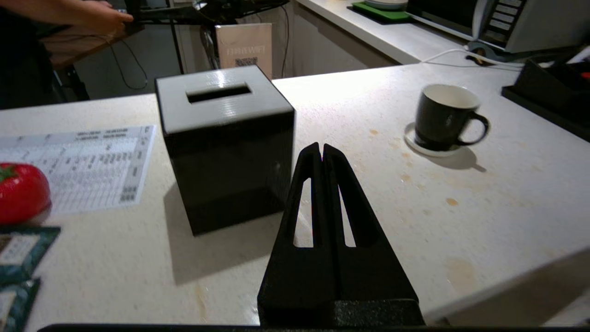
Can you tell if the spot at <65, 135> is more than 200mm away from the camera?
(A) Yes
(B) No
(A) Yes
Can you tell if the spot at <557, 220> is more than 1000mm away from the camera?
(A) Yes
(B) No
(B) No
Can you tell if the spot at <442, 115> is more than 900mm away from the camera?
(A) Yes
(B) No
(B) No
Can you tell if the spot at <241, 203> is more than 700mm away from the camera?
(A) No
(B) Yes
(A) No
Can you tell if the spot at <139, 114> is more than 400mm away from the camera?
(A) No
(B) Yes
(B) Yes
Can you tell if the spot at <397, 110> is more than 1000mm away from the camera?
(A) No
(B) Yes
(A) No
